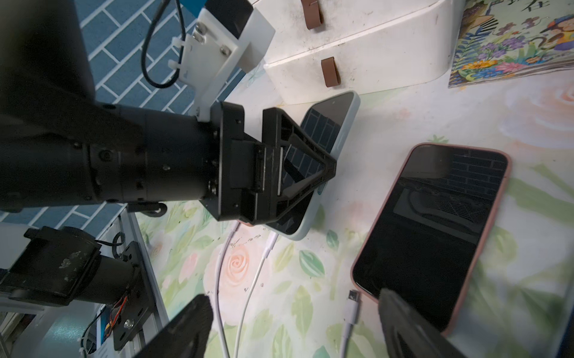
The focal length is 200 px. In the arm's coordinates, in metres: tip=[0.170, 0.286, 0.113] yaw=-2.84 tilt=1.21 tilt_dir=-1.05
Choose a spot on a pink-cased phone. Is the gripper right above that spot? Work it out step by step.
Pink-cased phone: at (489, 224)
Where the gripper would land: (355, 327)
Offset right in the image ~ 0.113 m
Offset up in the image ~ 0.054 m
Image right, in the arm's axes = (cos(yaw), sin(yaw)) = (cos(-2.84), sin(-2.84)) = (-0.955, -0.297)
Image up, in the arm's axes = (-sin(yaw), cos(yaw)) = (0.297, -0.955)
Move = offset right * image right + offset up * image up = 0.113 * (-0.955, -0.297) + 0.054 * (0.297, -0.955) = (-0.092, -0.085) m
New position = tip + move = (0.170, 0.286) + (-0.092, -0.085) = (0.078, 0.201) m
Length of the move = sqrt((-0.092)**2 + (-0.085)**2) = 0.125 m
Lined up (within 0.02 m)? 0.125 >= 0.02, so no
